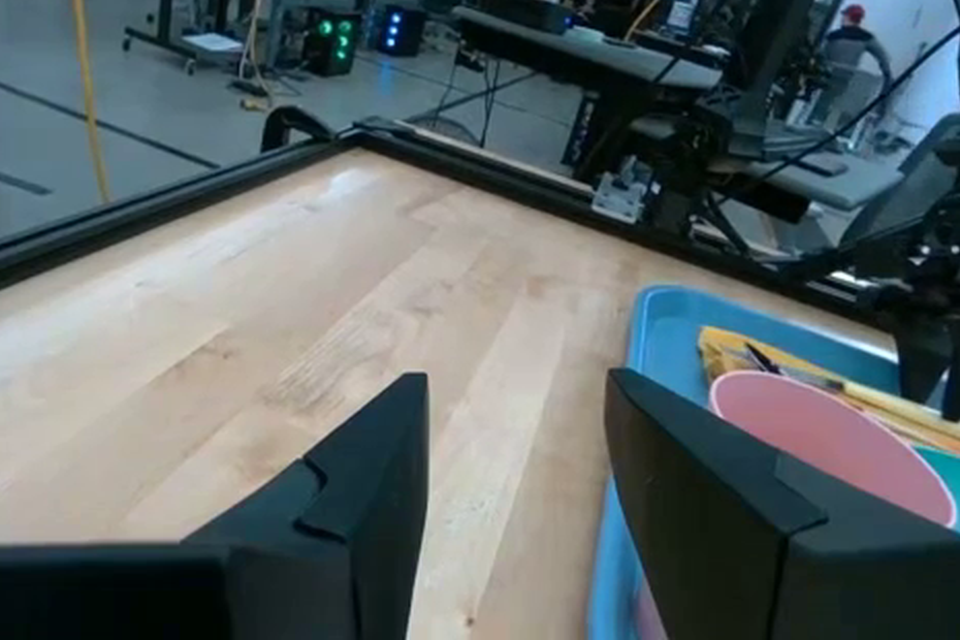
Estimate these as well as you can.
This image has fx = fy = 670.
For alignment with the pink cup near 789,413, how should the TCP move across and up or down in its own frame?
Right 132 millimeters, down 95 millimeters.
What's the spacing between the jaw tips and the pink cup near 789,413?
219 millimeters.
